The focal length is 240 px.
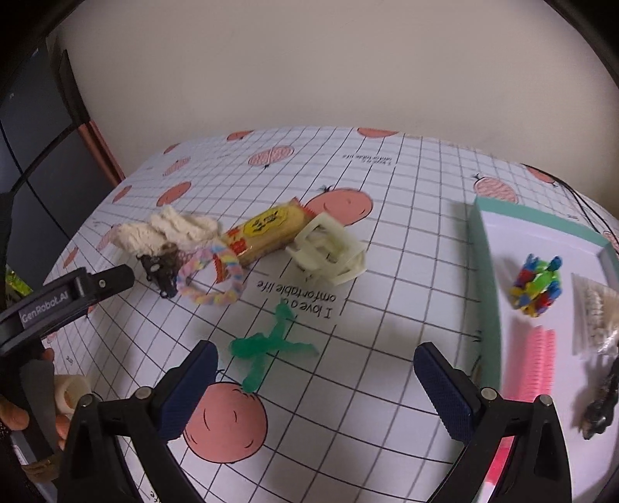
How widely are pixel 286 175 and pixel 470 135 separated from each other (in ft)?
1.060

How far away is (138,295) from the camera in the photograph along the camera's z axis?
215mm

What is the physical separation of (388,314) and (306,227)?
0.091m

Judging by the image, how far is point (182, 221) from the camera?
0.640 ft

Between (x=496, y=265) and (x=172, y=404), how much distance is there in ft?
0.753

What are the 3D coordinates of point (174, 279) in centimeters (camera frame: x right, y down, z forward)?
(-13.0, 0.6, 19.5)

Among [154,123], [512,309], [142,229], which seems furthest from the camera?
[154,123]

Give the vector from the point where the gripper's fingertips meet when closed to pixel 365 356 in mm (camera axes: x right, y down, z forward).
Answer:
(32, 17, 16)

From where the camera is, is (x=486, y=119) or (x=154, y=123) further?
(x=154, y=123)

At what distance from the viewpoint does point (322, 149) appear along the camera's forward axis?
320 mm

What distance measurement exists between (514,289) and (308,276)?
16.7cm

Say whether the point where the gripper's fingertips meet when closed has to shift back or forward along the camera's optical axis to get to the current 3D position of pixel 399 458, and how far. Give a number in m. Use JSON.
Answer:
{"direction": "back", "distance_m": 0.028}

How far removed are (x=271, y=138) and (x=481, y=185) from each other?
35.6 centimetres

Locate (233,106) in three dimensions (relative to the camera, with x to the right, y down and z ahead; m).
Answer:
(-0.192, -0.398, 0.441)

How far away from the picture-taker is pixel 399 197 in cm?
22.8

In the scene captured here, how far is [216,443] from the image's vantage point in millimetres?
121

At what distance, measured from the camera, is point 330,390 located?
0.445 feet

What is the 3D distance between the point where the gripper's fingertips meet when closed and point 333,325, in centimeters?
3.4

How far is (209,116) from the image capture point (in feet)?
1.596

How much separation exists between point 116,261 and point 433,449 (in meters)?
0.421

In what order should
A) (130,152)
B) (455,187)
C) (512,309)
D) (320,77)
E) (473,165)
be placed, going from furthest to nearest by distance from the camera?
(130,152) > (320,77) > (473,165) > (455,187) > (512,309)

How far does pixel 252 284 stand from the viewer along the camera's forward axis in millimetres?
195

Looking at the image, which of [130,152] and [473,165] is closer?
[473,165]

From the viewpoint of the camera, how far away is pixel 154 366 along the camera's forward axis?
16.2cm

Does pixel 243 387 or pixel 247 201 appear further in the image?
pixel 247 201

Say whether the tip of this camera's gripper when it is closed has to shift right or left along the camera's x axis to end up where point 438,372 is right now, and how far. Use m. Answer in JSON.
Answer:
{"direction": "right", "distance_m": 0.048}

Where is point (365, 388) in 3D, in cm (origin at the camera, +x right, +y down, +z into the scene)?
(3.2, 7.1, 13.3)
